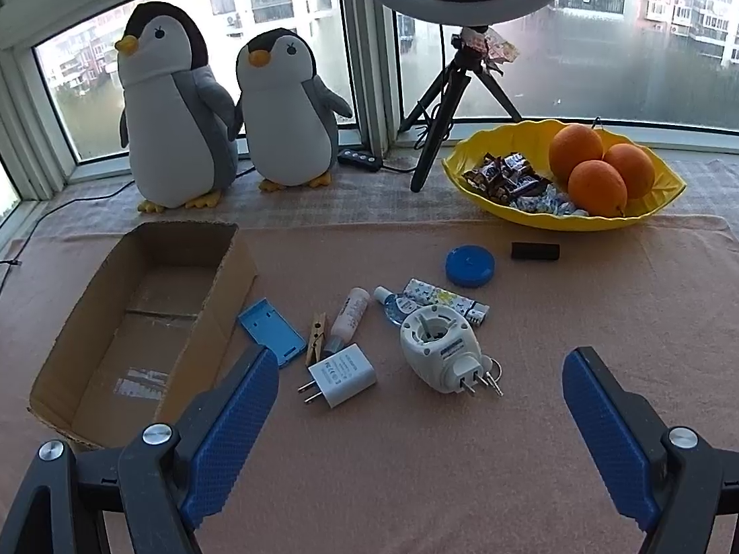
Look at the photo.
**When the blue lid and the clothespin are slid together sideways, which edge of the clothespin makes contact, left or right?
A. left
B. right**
B

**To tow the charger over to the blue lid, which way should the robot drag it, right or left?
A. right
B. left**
A

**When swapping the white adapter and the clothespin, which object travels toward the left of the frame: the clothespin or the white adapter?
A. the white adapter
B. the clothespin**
A

